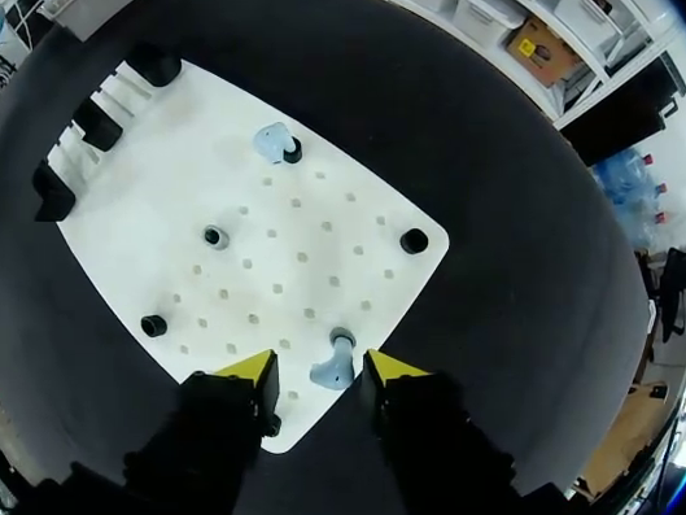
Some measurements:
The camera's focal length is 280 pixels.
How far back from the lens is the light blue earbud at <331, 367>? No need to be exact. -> Around 10 cm
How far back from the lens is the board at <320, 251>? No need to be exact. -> Around 14 cm
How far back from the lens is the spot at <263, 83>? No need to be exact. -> Around 15 cm
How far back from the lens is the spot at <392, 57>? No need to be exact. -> Around 16 cm
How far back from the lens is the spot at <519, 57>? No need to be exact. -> Around 91 cm
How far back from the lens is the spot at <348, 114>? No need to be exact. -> Around 15 cm
